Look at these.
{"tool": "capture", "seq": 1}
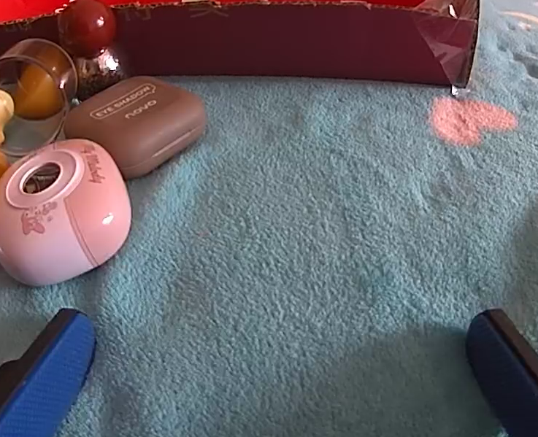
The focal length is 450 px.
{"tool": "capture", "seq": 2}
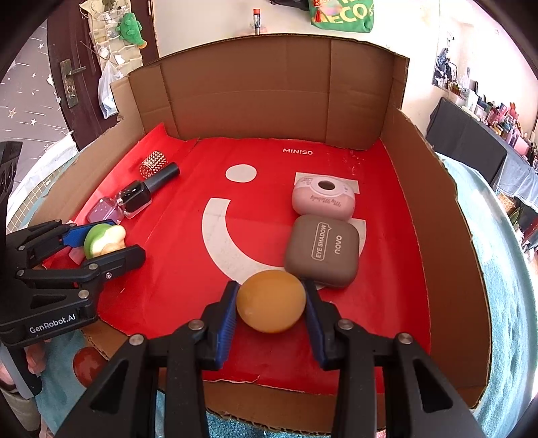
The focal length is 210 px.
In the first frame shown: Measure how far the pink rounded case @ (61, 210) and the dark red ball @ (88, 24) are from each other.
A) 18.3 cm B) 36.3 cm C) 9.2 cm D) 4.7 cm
C
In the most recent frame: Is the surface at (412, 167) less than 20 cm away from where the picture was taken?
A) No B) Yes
B
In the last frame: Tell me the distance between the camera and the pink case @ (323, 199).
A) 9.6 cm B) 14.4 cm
B
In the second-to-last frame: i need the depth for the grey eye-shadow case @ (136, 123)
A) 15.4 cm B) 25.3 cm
A
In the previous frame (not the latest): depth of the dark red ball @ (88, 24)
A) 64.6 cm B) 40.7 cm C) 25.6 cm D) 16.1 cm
D
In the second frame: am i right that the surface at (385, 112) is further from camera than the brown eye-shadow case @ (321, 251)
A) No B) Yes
B
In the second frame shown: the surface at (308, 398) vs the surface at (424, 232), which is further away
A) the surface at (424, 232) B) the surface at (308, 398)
A
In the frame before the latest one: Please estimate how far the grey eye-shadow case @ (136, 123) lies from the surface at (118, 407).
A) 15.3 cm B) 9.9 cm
B
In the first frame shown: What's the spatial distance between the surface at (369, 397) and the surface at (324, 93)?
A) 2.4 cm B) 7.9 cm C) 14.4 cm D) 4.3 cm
C
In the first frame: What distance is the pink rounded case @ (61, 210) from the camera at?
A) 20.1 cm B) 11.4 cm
B
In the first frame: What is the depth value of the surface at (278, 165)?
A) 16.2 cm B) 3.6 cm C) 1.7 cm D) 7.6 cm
A
